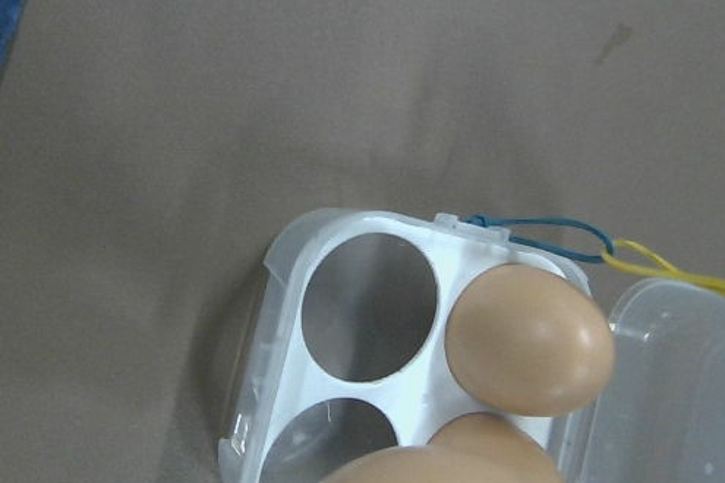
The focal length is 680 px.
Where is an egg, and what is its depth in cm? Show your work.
Pixel: (529, 341)
Opposite edges: (450, 316), (611, 369)
Span in pixels = sqrt((611 - 450)^2 + (369 - 316)^2) = 169 px
Actual span ≈ 4.7 cm
Distance = focal length * actual span / span in pixels = 680 * 4.7 / 169 = 18.9 cm
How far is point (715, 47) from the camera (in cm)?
28.6
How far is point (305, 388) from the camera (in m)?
0.19
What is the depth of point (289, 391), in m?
0.18
